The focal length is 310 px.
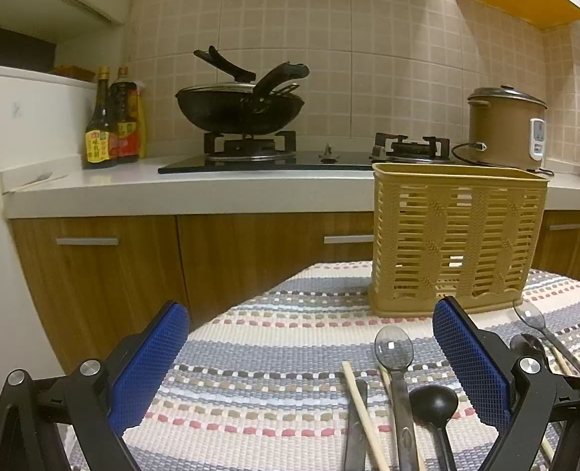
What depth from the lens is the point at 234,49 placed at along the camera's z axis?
0.870 meters

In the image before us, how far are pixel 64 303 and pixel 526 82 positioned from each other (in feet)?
5.721

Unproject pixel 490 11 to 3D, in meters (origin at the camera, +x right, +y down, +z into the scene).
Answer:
(0.825, -0.931, 0.811)

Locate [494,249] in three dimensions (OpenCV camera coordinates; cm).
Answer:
(20.0, 1.7, 25.4)

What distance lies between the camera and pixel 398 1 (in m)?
0.819

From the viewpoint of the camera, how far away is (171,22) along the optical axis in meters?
0.818

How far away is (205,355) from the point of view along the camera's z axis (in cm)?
25.1

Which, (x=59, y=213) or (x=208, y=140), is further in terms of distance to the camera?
(x=208, y=140)

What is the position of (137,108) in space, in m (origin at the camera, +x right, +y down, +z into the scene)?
(-0.508, -0.404, 0.853)

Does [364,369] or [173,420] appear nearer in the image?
[173,420]

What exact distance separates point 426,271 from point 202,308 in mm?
381

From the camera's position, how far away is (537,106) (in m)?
0.615

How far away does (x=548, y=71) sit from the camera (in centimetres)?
86.9

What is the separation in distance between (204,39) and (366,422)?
1.089m

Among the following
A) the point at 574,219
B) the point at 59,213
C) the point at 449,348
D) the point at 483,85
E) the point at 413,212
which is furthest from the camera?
the point at 483,85

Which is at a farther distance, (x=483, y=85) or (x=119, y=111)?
(x=483, y=85)

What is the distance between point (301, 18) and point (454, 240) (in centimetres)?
94.6

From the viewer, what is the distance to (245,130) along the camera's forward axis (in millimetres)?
638

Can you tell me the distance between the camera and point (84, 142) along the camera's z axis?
69.5 centimetres

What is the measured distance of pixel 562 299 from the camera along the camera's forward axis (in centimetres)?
25.8

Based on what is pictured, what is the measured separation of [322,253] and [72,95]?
75.5 centimetres

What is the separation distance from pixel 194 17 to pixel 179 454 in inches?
44.72

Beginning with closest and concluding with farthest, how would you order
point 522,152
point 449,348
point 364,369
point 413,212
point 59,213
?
point 449,348, point 364,369, point 413,212, point 59,213, point 522,152
